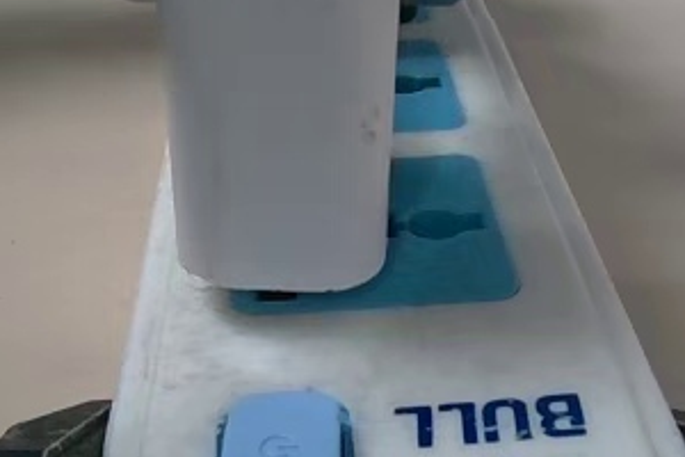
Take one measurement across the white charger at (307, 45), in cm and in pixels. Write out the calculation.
True span ≈ 2.1 cm
Endpoints: (167, 45), (396, 45)
Apparent span = 396 − 167 = 229 px
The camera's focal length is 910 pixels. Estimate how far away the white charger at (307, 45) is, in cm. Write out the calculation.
Depth = focal length × true span ÷ apparent span = 910 × 2.1 ÷ 229 = 8.3 cm
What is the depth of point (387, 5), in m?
0.079
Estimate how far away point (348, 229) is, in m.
0.091
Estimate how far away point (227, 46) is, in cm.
7.8
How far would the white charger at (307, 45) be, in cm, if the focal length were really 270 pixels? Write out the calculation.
Depth = focal length × true span ÷ apparent span = 270 × 2.1 ÷ 229 = 2.5 cm
